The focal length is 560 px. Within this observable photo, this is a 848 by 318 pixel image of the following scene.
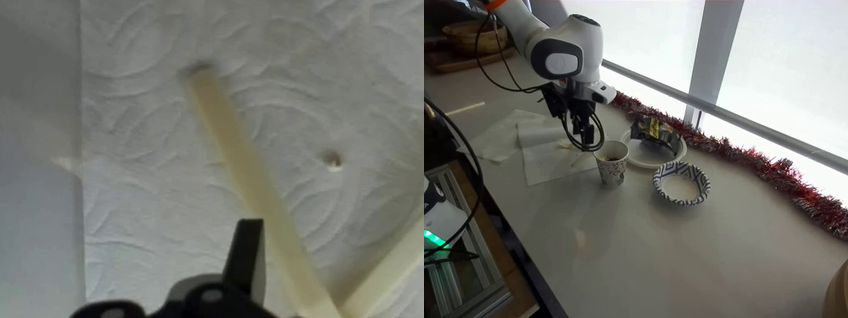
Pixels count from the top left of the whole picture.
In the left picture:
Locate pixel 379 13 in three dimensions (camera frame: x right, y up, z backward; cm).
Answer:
(5.3, 4.6, -17.3)

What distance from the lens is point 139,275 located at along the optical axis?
0.645 ft

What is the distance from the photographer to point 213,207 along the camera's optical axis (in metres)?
0.190

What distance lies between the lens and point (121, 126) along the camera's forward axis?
189mm

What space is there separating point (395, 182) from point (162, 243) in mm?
81

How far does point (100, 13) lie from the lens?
7.22 inches

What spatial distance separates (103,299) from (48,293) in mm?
18

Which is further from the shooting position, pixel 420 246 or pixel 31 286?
pixel 31 286

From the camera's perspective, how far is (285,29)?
17.7 cm

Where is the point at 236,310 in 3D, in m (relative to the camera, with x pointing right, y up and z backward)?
(0.005, -0.030, -0.111)

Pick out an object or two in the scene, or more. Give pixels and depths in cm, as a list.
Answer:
- pale plastic knife [242,158]: 18.6 cm

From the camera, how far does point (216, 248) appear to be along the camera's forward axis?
192 mm

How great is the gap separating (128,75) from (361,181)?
0.083 metres

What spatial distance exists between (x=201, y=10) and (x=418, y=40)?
0.228ft

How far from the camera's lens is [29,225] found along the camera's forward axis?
19.8 cm

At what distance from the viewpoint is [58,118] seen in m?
0.191
